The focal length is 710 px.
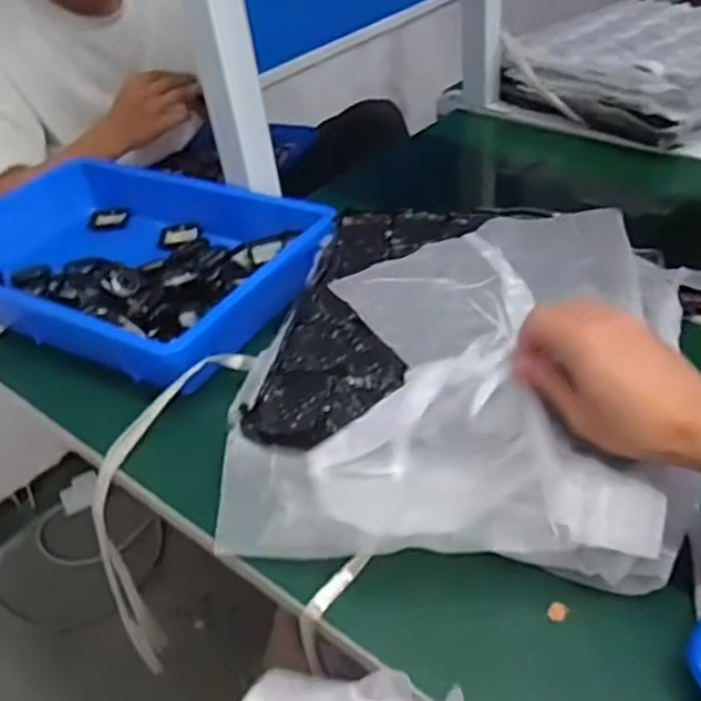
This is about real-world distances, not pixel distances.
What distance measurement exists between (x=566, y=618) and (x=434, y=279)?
273 millimetres

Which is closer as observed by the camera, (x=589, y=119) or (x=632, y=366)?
(x=632, y=366)

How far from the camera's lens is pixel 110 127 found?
947mm

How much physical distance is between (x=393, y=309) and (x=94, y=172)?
469mm

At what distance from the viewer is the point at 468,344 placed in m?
0.502

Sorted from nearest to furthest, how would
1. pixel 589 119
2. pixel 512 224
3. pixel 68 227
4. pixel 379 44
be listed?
pixel 512 224, pixel 68 227, pixel 589 119, pixel 379 44

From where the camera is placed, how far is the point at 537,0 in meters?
2.091

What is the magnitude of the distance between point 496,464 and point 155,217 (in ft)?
1.843

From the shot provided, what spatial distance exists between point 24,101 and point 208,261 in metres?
0.494

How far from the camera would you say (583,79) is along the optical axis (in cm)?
91.2

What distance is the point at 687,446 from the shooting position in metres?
0.365

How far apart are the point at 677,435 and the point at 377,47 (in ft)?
5.089

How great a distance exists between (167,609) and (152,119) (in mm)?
793

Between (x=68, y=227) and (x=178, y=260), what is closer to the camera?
(x=178, y=260)

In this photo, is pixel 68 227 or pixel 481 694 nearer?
pixel 481 694

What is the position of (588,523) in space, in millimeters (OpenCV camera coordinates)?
(137, 99, 391)

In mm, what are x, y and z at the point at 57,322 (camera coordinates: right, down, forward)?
(-246, -22, 617)

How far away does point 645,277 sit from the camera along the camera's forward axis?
56.3cm

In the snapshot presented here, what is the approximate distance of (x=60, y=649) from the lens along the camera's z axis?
120.9 cm

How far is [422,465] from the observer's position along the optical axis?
42.6 centimetres

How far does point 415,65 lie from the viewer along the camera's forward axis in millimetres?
1722

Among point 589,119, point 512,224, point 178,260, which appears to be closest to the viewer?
point 512,224

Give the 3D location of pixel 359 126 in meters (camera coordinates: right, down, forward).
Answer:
(0.017, -0.366, 1.193)
